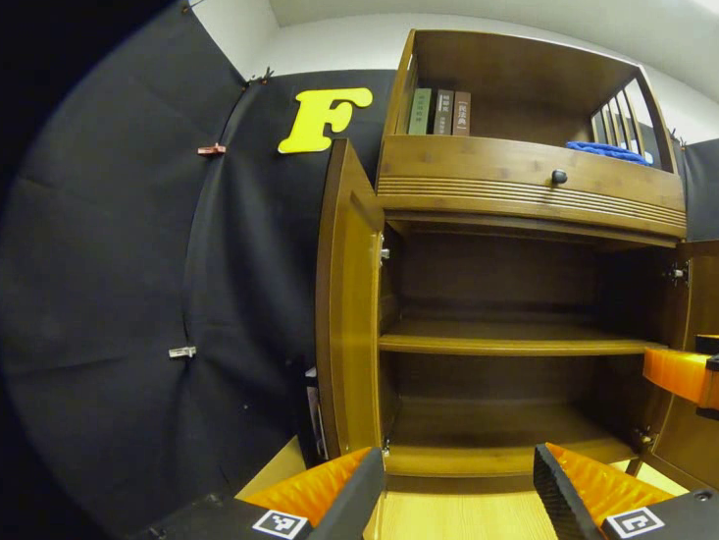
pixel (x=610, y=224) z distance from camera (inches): 14.7
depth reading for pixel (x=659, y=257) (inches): 15.2
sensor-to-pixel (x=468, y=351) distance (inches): 17.0
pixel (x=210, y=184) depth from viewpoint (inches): 36.9
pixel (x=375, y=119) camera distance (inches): 37.0
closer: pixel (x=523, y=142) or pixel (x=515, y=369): pixel (x=523, y=142)
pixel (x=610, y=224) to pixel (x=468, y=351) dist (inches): 13.0
